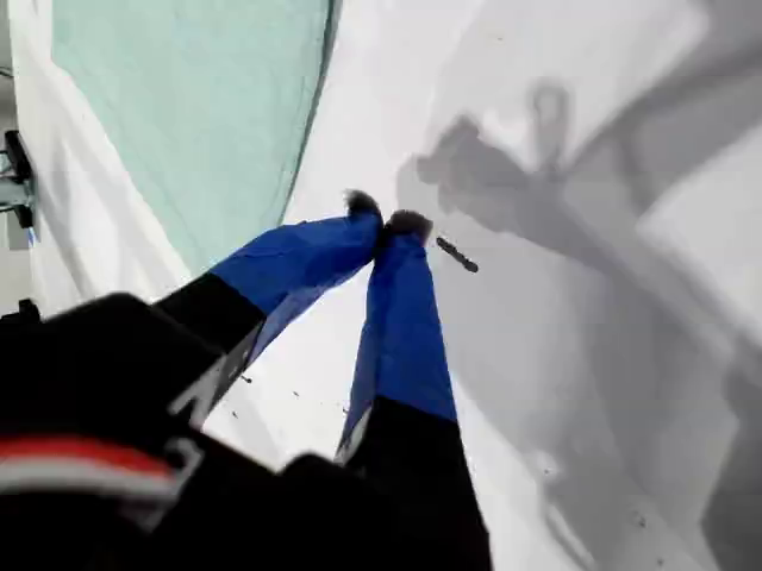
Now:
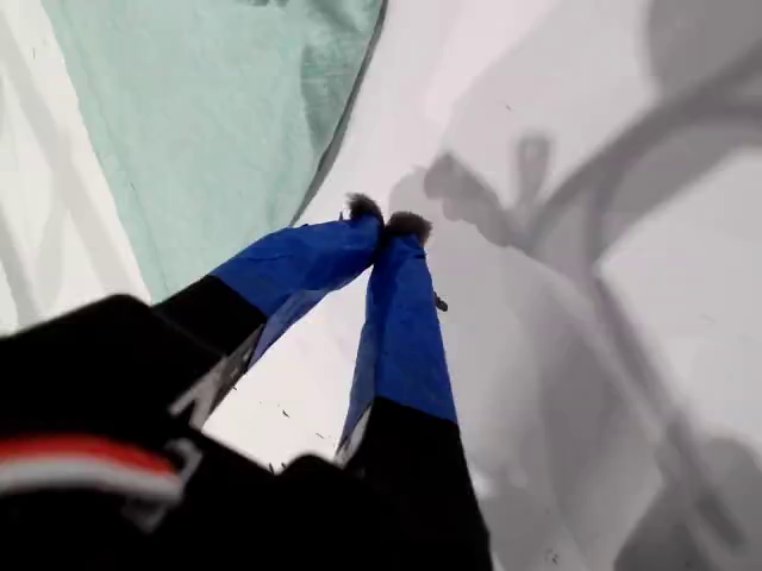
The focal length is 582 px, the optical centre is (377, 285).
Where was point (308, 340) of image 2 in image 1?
[352, 337]
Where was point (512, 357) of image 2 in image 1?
[550, 310]
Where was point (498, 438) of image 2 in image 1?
[551, 403]
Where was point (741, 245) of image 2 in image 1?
out of view
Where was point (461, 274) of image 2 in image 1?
[482, 232]
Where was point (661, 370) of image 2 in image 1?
[712, 289]
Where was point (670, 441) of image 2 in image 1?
[739, 370]
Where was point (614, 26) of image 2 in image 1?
out of view
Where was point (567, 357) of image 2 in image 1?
[606, 297]
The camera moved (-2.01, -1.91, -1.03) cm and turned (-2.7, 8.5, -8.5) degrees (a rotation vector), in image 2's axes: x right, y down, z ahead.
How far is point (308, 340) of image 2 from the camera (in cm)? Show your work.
In image 1: (352, 337)
Lens distortion: small
Without the rotation = (352, 337) rotated by (2.7, -8.5, 8.5) degrees = (259, 299)
Shift in x = 259 - 308 = -49 px
Pixels from centre = 259 - 377 = -118 px
Depth = (focal length * move right - pixels from centre * move ahead) / shift = (582 * (-2.01) - (-118) * (-1.03)) / (-49) = (-1169.82 - 121.54) / (-49) = -1291.36 / (-49) = 26.4 cm
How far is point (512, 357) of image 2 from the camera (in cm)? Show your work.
In image 1: (550, 310)
Lens distortion: small
Without the rotation = (550, 310) rotated by (2.7, -8.5, 8.5) degrees = (456, 300)
Shift in y = 300 - 357 = -57 px
Pixels from centre = 300 - 285 = 15 px
Depth = (focal length * move down - pixels from centre * move ahead) / shift = (582 * (-1.91) - 15 * (-1.03)) / (-57) = (-1111.62 - (-15.45)) / (-57) = -1096.17 / (-57) = 19.2 cm
